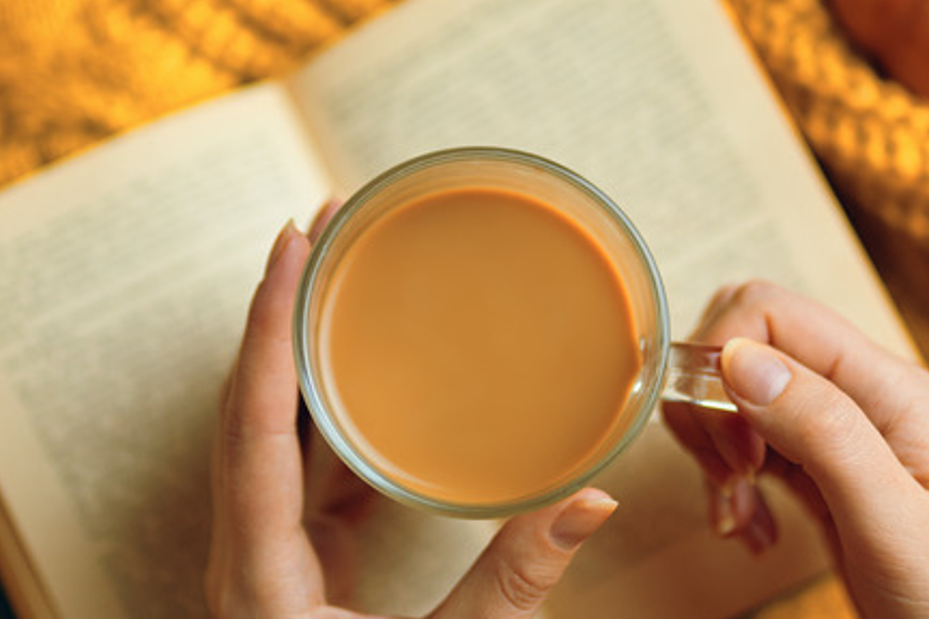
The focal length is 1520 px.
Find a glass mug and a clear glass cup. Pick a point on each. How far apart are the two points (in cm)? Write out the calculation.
Glass mug: pixel (431, 340), depth ≈ 37.0 cm
Clear glass cup: pixel (592, 220), depth ≈ 36.9 cm
Gap in the image plane ≈ 4.9 cm
Depth gap = 37.0 - 36.9 = 0.1 cm
Straight-line distance = √(gap in the image plane² + depth gap²) = √(4.9² + 0.1²) = 4.9 cm
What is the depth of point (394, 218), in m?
0.375
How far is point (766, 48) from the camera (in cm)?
45.0
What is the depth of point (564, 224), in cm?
37.5
